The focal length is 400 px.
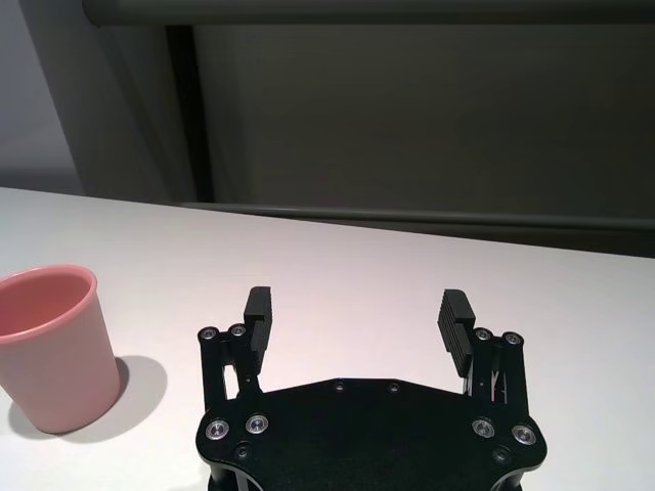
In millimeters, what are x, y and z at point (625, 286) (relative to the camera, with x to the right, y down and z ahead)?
(271, 34, 366)

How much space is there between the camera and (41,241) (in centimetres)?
43.9

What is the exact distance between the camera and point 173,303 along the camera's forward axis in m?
0.347

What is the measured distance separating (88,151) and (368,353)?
575 millimetres

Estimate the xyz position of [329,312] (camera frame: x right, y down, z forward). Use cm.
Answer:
(-0.1, 5.2, 33.6)

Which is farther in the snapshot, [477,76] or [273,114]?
[273,114]

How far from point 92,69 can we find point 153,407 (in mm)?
598

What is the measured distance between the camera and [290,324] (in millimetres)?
323

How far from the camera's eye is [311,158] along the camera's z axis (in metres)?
0.925

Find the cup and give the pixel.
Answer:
(49, 345)

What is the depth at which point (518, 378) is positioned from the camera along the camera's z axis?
0.133m

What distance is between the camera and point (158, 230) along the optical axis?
463mm

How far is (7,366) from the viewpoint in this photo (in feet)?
0.660

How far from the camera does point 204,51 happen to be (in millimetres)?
852

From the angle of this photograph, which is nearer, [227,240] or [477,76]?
[227,240]

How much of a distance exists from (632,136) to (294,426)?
1.007 meters

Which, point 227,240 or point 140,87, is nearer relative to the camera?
point 227,240

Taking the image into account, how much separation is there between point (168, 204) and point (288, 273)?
22.89 inches
